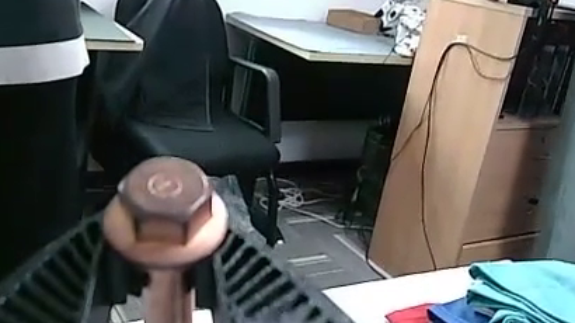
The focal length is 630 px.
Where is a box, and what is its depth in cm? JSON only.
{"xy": [351, 20], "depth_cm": 221.6}
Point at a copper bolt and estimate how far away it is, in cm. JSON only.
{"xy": [163, 221], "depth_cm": 11.1}
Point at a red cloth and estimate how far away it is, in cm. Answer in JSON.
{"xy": [410, 322], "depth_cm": 57.7}
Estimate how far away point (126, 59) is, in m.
1.800
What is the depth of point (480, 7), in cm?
165.7
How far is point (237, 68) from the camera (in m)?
2.003
